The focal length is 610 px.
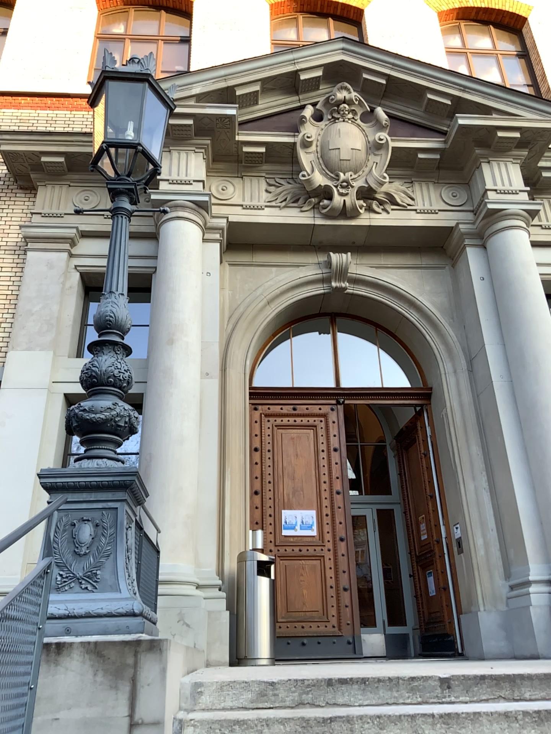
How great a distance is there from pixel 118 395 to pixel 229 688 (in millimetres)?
1569

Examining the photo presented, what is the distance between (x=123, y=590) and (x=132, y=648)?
335 millimetres

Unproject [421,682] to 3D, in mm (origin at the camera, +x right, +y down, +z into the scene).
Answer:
(730, 1600, 3016)

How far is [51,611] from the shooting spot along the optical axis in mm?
2312

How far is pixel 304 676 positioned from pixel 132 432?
1.50 metres

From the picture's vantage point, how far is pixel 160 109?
15.0ft

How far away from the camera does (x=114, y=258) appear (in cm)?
371

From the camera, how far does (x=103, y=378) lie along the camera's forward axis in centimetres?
332

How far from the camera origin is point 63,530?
2660 mm

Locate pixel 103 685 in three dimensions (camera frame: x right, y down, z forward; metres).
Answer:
(-0.67, 1.28, 2.38)

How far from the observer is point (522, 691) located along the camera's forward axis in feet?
9.85

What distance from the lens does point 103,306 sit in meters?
3.50

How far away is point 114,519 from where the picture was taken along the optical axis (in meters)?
2.93

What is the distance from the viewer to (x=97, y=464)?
3.00 metres

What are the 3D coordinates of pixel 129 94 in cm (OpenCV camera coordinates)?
(-100, -182, 420)
